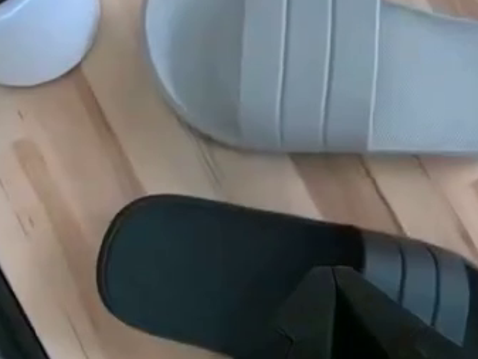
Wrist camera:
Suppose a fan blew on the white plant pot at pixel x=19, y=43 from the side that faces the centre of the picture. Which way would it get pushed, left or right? left
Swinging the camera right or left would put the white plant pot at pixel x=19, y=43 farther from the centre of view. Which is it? right
